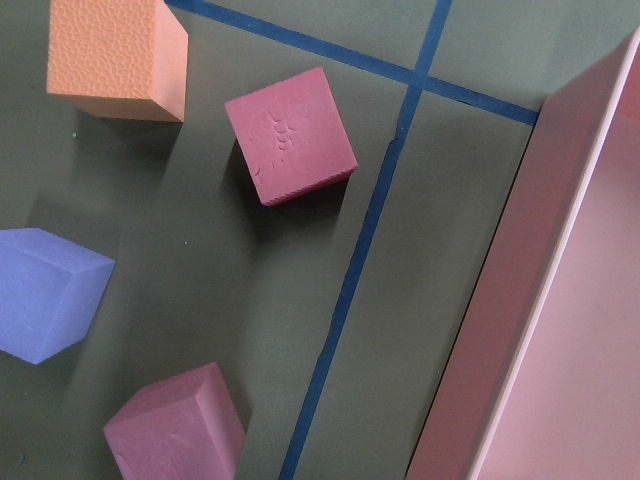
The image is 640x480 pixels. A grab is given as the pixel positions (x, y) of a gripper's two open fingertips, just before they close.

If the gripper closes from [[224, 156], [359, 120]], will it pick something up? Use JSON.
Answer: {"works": true}

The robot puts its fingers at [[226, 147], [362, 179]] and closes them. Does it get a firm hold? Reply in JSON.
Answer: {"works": true}

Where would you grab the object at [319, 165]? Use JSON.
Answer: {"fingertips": [[234, 166], [354, 121]]}

